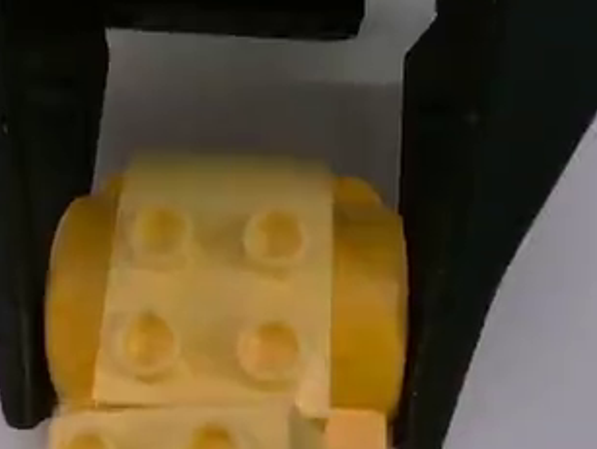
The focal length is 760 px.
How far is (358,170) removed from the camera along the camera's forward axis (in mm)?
165

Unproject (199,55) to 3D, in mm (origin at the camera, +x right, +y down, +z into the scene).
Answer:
(-24, -40, 178)

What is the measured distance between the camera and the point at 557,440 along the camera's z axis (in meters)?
0.139

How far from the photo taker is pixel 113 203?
11.7 centimetres

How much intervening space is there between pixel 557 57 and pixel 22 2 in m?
0.070

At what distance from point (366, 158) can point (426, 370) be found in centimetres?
6.3

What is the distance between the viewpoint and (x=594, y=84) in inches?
3.89

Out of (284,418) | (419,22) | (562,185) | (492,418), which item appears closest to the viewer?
(284,418)

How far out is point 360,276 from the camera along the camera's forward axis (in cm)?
11.3

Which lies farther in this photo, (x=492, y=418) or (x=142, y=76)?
(x=142, y=76)

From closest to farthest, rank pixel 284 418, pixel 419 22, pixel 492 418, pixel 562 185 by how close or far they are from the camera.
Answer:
pixel 284 418
pixel 492 418
pixel 562 185
pixel 419 22

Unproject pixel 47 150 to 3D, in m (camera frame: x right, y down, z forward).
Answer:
(-0.039, -0.012, 0.115)

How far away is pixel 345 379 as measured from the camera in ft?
0.370

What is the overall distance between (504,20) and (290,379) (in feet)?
0.170

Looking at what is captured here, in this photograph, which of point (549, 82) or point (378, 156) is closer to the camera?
point (549, 82)

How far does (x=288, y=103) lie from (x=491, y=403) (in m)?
0.076

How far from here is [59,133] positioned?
121 millimetres

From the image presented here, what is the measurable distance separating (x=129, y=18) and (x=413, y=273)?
0.235 ft

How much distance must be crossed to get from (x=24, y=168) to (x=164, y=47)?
82 mm

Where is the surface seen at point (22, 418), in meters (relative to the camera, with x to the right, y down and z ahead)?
(-0.045, 0.032, 0.119)

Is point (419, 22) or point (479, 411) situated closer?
point (479, 411)

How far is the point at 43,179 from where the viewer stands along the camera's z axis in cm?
11.3

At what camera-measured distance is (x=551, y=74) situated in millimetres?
98
